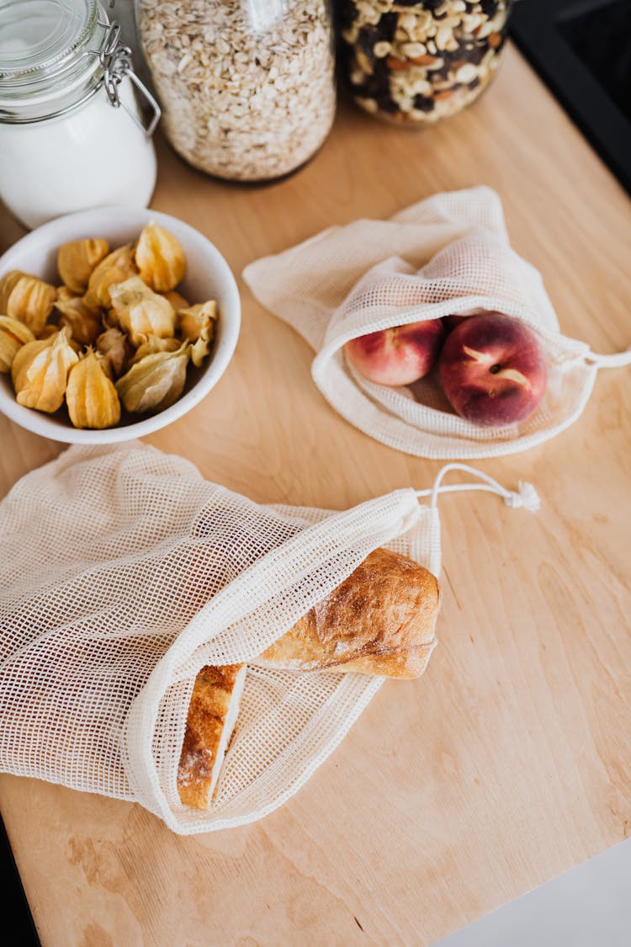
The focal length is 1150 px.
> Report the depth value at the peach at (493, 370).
About 0.723 m
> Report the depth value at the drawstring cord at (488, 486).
About 0.732 m
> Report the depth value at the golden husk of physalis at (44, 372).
About 0.695 m
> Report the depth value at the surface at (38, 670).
About 0.659 m
